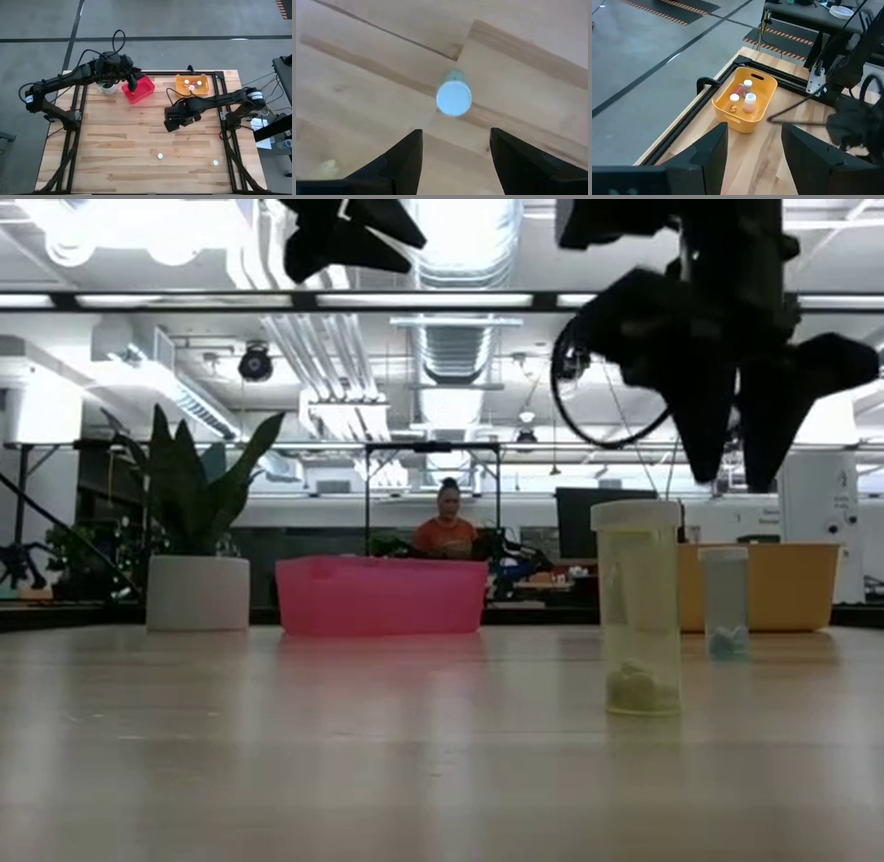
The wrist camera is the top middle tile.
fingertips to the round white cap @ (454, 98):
0.04 meters
